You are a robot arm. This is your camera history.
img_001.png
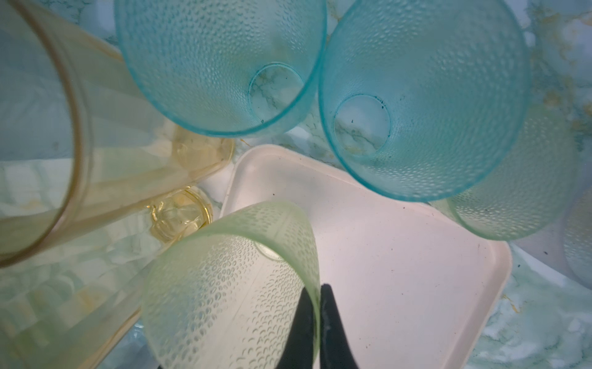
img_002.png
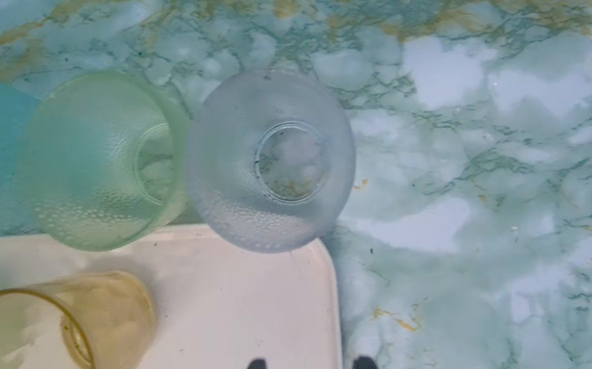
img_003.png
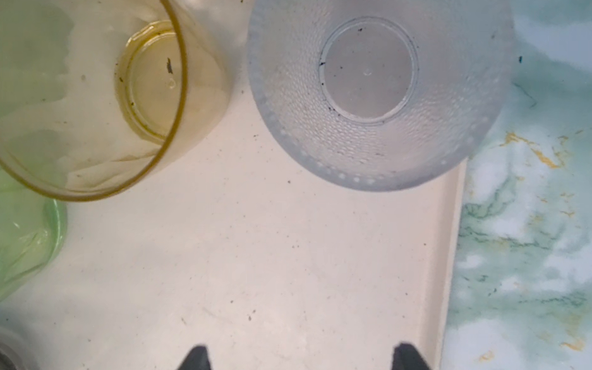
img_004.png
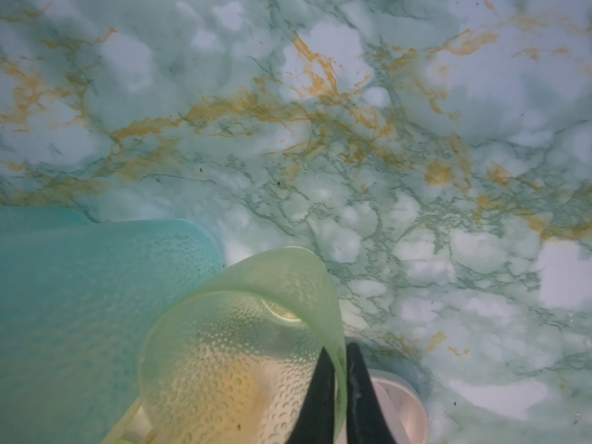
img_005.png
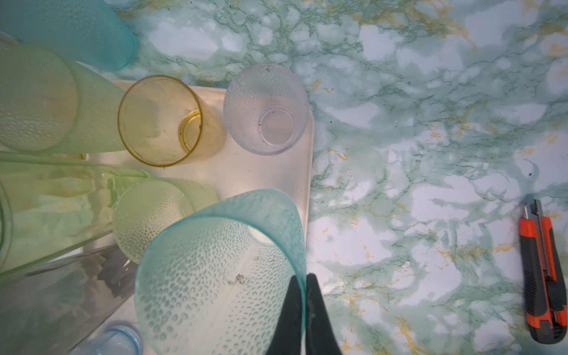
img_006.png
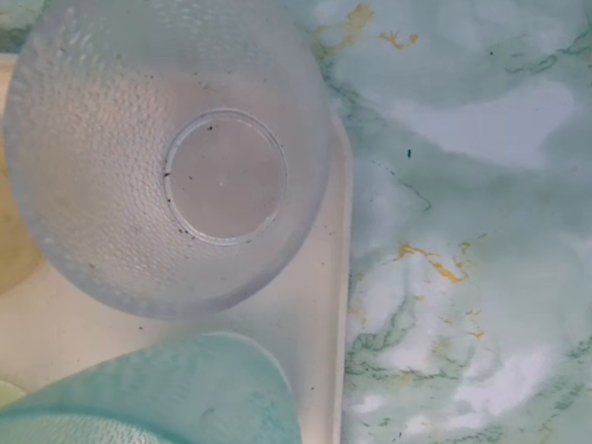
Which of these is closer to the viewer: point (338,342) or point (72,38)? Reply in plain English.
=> It's point (72,38).
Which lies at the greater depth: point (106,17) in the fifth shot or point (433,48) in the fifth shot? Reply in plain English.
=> point (433,48) in the fifth shot
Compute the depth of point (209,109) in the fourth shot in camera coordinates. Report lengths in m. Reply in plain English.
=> It's about 0.157 meters away.
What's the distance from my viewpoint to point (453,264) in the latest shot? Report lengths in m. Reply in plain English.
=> The camera is 0.199 meters from point (453,264) in the latest shot.
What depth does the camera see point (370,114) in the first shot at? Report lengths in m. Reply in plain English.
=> About 0.189 meters.
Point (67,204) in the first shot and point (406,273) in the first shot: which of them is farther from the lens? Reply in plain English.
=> Point (406,273) in the first shot is the more distant one.
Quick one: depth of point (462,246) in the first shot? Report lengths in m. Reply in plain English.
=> Roughly 0.200 meters.
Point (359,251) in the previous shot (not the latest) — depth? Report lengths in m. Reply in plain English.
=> About 0.254 meters from the camera.
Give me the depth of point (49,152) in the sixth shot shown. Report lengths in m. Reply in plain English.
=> That's 0.133 meters.
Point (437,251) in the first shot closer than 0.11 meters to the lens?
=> No.
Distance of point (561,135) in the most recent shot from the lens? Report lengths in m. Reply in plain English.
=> About 0.200 meters.
